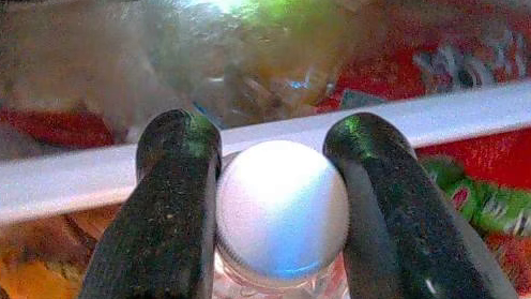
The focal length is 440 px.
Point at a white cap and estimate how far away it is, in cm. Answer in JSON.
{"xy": [282, 196], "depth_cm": 8.2}
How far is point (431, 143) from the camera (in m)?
0.287
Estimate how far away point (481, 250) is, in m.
0.061
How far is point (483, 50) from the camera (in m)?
0.422
